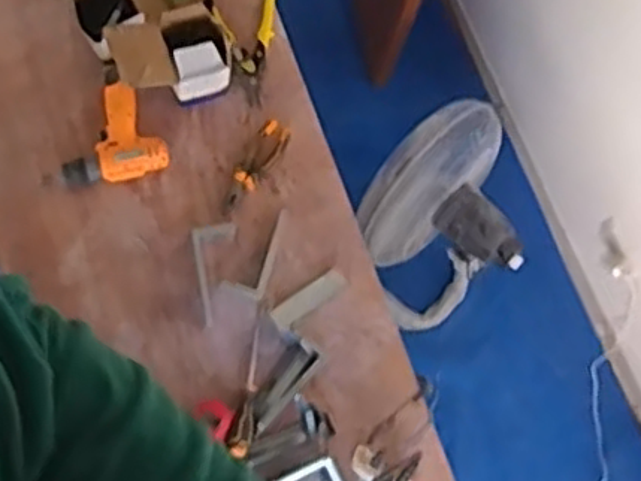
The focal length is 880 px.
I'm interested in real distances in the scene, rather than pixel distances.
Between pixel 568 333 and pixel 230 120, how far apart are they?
1029mm

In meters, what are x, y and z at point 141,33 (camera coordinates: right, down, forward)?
(-0.298, -0.343, 1.425)

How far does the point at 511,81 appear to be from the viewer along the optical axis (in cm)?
209.5

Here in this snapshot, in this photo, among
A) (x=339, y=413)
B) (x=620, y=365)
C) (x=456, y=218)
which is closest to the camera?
(x=339, y=413)

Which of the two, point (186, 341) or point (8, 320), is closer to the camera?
point (8, 320)

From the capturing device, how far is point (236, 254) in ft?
4.886

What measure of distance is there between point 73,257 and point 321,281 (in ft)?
1.351

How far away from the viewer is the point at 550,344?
2.134 m

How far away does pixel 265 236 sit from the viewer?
1.488m

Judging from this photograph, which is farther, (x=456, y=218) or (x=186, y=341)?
(x=456, y=218)

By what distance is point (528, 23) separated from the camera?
6.509 ft

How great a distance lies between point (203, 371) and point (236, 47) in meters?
0.571

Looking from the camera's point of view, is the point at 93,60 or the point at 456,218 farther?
the point at 456,218

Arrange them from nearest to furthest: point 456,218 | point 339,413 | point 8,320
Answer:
1. point 8,320
2. point 339,413
3. point 456,218

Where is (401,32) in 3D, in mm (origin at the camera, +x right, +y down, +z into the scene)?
(182, -475, 1996)

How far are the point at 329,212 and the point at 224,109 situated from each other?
10.11 inches

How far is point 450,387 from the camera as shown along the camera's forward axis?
2.143m

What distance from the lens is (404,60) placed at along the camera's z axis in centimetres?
218.6

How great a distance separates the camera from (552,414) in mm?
2139

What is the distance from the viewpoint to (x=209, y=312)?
145.7 cm

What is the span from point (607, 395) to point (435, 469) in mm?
794

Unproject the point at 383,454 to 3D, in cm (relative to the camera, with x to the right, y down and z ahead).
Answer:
(9.2, 32.1, 137.6)

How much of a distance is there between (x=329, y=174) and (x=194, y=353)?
14.95 inches
